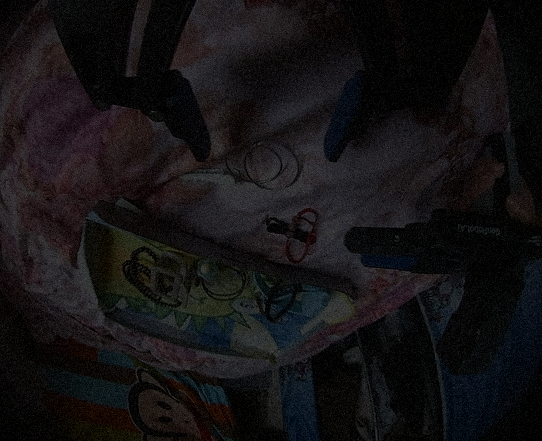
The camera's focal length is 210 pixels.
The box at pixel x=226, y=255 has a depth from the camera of 21 cm.
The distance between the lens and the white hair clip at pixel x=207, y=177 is 18 cm.
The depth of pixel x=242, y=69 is 10 cm.
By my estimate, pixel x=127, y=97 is 6 cm from the camera.
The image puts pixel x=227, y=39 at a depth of 9 cm.
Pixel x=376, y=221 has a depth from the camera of 21 cm.
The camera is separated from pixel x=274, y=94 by 11 cm.
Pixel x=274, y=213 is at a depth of 21 cm.
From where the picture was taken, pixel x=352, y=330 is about 43 cm away.
